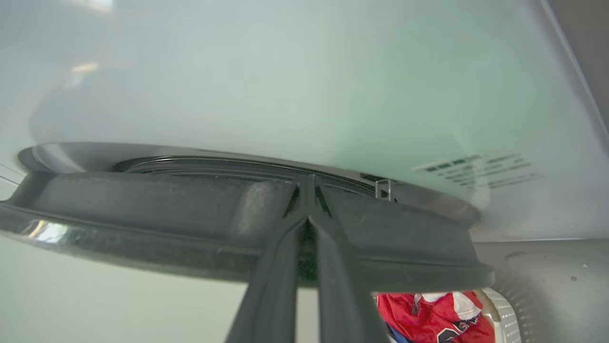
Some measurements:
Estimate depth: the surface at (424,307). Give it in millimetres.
488 mm or so.

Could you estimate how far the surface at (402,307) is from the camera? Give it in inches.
About 19.6 in.

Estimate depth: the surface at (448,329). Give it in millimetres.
The camera is 447 mm from the surface at (448,329).

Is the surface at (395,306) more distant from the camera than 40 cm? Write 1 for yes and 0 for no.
1

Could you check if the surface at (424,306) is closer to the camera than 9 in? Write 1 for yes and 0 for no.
0

